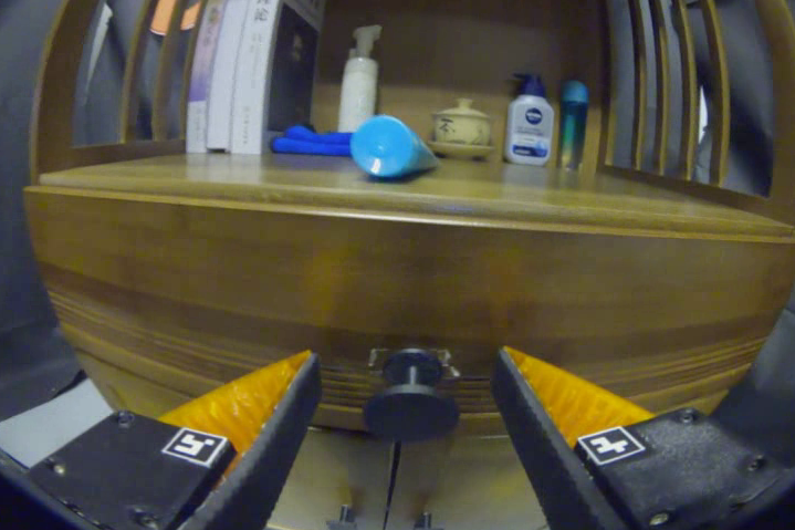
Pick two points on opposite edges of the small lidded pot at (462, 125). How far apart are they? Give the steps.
Physical size ≈ 6.9 cm
Opposite edges: (432, 125), (490, 132)
Apparent size = √((490 − 432)² + (132 − 125)²) = 58 px
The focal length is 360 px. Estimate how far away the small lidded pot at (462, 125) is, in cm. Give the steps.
Distance = focal length × physical size ÷ apparent size = 360 × 6.9 ÷ 58 = 42.8 cm
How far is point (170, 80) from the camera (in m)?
0.282
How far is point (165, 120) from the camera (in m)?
0.291
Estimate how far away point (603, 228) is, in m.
0.130
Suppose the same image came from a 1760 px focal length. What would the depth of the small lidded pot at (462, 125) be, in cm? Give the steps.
Distance = focal length × physical size ÷ apparent size = 1760 × 6.9 ÷ 58 = 209.4 cm
